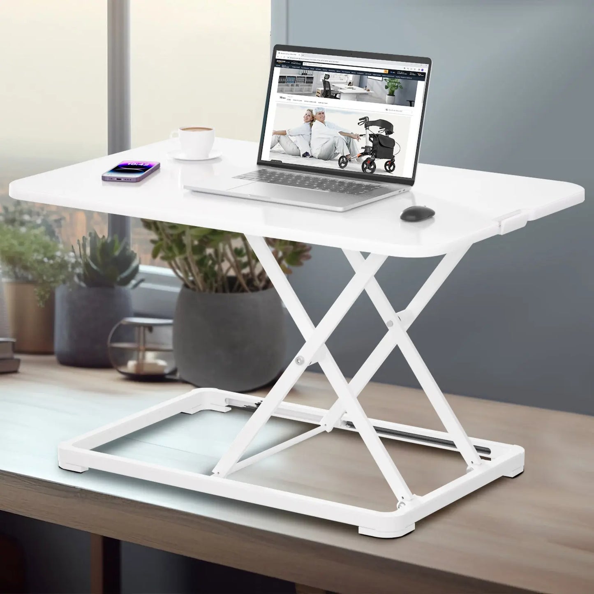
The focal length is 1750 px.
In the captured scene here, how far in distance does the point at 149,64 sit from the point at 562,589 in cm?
257

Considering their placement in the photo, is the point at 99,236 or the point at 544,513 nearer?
the point at 544,513

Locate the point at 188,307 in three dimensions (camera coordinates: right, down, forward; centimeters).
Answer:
(-27, 3, 442)

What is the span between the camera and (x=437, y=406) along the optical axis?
3.33 metres

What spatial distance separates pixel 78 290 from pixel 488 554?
2.18 metres

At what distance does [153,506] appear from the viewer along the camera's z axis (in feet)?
10.5

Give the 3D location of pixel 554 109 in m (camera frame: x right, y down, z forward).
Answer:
(0.60, -0.44, 4.09)

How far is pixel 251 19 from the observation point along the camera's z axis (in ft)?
15.3

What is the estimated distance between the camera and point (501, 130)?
4188 mm

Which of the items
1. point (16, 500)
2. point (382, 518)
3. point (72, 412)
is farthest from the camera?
point (72, 412)

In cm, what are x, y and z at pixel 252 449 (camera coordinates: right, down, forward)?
(-9, 32, 374)

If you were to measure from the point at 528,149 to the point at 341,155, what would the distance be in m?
0.97

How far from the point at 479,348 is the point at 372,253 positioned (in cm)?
169

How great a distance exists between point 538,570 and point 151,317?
237 centimetres

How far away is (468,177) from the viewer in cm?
344

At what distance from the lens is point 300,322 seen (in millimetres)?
3115

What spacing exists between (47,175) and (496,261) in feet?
4.51

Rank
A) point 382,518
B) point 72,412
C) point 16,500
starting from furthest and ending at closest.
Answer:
point 72,412
point 16,500
point 382,518

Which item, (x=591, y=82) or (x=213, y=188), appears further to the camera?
(x=591, y=82)

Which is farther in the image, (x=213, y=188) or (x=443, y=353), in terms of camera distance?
(x=443, y=353)

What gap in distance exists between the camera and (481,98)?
4202mm

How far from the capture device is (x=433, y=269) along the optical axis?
14.5 feet

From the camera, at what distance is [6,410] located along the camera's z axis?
4225 millimetres
